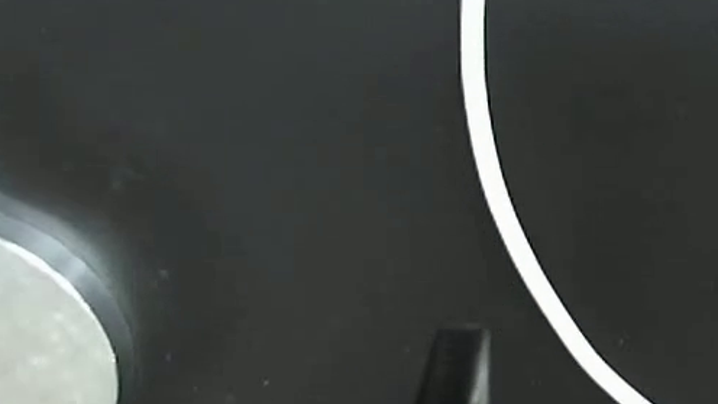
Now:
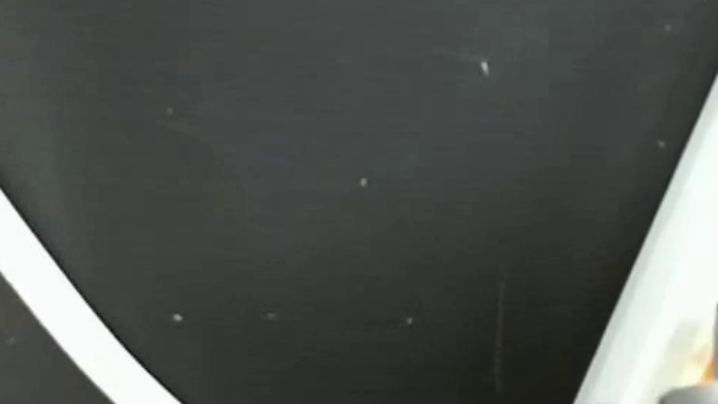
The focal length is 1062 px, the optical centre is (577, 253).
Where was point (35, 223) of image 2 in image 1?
[563, 304]
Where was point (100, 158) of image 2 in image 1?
[595, 277]
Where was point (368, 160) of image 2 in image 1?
[714, 276]
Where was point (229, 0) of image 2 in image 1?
[658, 214]
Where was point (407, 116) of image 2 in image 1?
out of view
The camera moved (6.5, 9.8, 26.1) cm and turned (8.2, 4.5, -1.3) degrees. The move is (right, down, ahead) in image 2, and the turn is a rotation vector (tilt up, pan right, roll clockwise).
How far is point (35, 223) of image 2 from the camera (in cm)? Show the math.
Match in image 1: (563, 304)
Lens distortion: small
With the camera's turn undone = (563, 304) rotated by (-8.2, -4.5, 1.3) degrees = (475, 458)
Parallax in x = 475 − 35 = 440 px
Pixels from centre = 475 − 577 = -102 px
Depth = (focal length × move right − pixels from centre × move ahead) ÷ parallax = (1062 × 6.5 − (-102) × 26.1) ÷ 440 = (6903 − (-2662.2)) ÷ 440 = 9565.2 ÷ 440 = 21.7 cm
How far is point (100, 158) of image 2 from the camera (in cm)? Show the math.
Match in image 1: (595, 277)
Lens distortion: small
With the camera's turn undone = (595, 277) rotated by (-8.2, -4.5, 1.3) degrees = (509, 430)
Parallax in x = 509 − 100 = 409 px
Pixels from centre = 509 − 577 = -68 px
Depth = (focal length × move right − pixels from centre × move ahead) ÷ parallax = (1062 × 6.5 − (-68) × 26.1) ÷ 409 = (6903 − (-1774.8)) ÷ 409 = 8677.8 ÷ 409 = 21.2 cm
